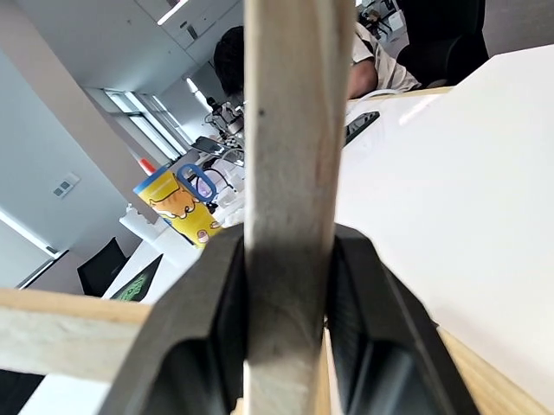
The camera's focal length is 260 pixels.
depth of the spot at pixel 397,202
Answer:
Approx. 307 millimetres.
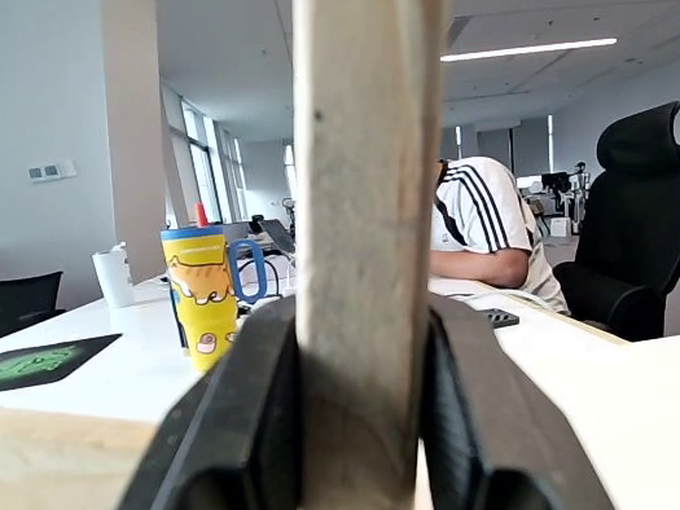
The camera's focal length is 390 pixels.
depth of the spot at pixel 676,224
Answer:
Approx. 889 millimetres.
